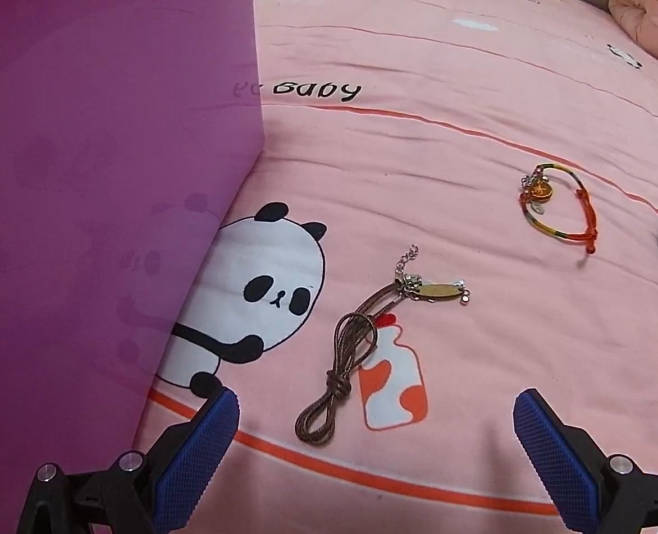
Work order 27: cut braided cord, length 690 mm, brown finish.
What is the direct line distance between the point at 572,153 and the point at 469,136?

9.6 centimetres

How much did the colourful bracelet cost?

The photo doesn't show what the bracelet cost, so I can't tell.

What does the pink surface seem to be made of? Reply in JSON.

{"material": "fabric"}

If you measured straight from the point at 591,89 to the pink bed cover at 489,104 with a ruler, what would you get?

21.5 centimetres

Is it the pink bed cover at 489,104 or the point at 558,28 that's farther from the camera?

the point at 558,28

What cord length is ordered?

The work order gives a cord length of 690 mm.

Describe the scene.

A gripper with two blue pads is over a pink cloth printed with a panda, a bottle and red lines. A bundled brown cord with metal charms and a multicoloured bracelet lie on the cloth. A translucent purple panel stands on the left.

